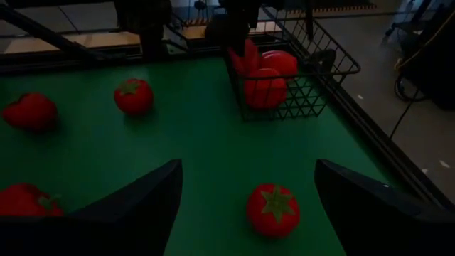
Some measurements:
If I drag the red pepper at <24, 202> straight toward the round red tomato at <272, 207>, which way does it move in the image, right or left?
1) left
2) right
2

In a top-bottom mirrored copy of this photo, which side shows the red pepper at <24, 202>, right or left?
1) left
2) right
1

